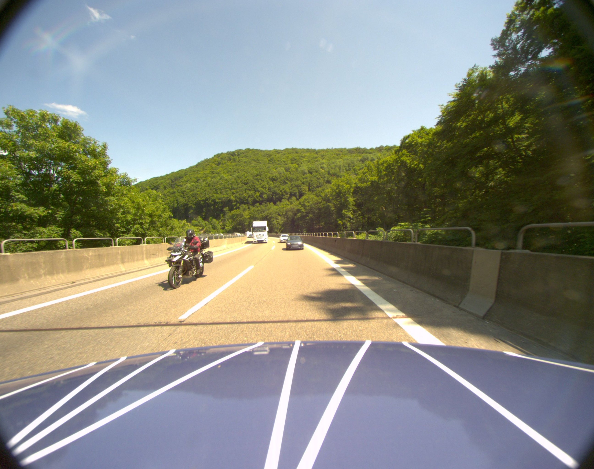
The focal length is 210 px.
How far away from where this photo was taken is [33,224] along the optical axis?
1257 cm

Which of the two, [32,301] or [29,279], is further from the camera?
[29,279]

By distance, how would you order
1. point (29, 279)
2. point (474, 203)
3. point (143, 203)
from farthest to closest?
point (474, 203), point (143, 203), point (29, 279)

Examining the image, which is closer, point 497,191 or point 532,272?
point 532,272

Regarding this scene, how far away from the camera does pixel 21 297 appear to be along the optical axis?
19.4ft

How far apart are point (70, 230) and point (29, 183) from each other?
12.0 feet

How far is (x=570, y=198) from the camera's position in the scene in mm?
12933

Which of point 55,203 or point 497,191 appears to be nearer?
point 55,203

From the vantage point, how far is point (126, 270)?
975 centimetres

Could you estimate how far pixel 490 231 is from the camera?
15823mm

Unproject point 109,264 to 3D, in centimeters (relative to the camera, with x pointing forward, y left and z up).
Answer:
(901, 816, -120)

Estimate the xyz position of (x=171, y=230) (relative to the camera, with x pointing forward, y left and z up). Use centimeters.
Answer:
(2763, 1685, 79)

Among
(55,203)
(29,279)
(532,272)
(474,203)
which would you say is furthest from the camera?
(474,203)

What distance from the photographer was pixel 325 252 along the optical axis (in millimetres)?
15510

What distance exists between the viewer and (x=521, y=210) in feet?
45.3

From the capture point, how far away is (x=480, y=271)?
3.65 metres

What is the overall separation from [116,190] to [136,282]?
37.8 feet

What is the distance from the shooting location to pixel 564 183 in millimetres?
12247

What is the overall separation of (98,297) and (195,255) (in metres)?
2.76

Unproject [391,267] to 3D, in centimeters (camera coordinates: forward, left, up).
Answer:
(683, -306, -101)

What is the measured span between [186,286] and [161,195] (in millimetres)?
20560

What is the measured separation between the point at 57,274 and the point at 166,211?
63.5ft

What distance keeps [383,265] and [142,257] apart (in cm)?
1180
